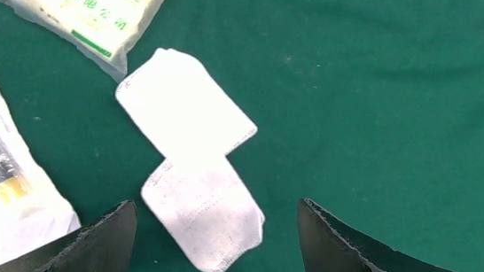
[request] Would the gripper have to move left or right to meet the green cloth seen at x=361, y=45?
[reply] Going by the photo, right.
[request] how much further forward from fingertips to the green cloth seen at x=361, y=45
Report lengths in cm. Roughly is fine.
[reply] It's 13 centimetres.
